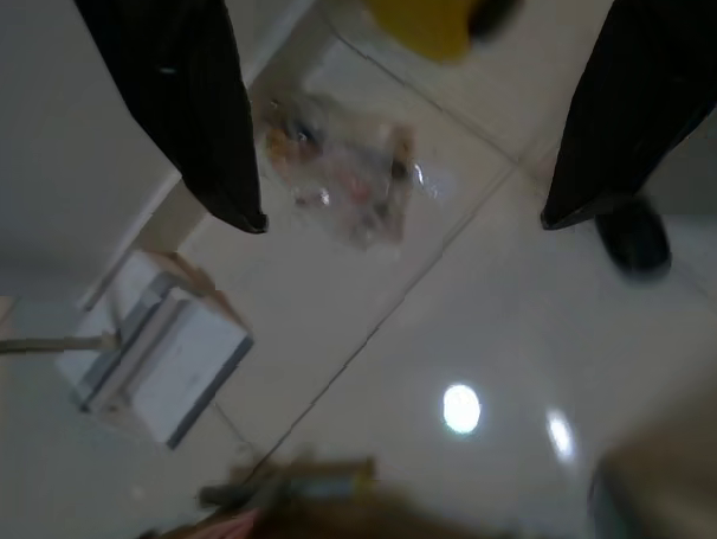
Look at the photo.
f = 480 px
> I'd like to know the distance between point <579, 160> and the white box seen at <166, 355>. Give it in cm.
81.2 cm
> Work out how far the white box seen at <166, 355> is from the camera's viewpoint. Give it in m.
0.802 m
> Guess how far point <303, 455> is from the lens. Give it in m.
0.752 m
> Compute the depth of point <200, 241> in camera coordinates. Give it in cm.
82.2 cm
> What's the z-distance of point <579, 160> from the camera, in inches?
3.7 in
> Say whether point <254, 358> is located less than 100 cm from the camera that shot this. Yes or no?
yes
